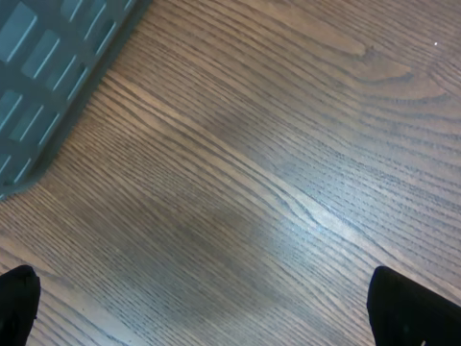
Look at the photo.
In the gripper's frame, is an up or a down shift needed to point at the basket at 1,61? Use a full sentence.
For pointing at the basket at 1,61, the required vertical shift in the gripper's frame is up.
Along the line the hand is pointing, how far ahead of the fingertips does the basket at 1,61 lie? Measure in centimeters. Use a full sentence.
Counting only the direction the gripper points, the basket at 1,61 is ahead of the jaw tips by 8 cm.
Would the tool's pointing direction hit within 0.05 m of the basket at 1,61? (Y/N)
N
